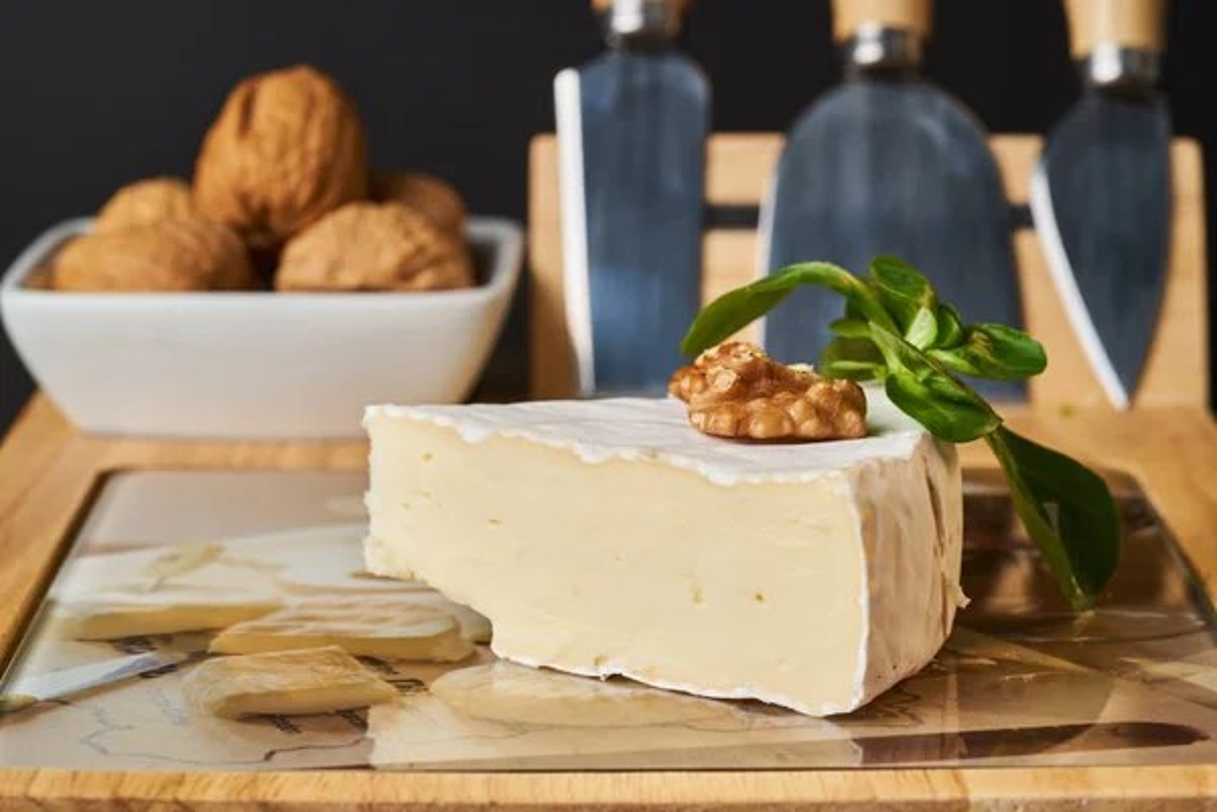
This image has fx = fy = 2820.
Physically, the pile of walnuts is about 3.7 inches in length.
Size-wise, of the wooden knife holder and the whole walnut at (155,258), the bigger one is the wooden knife holder.
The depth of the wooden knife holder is 27.2 inches.
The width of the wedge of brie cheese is 2.0 inches.
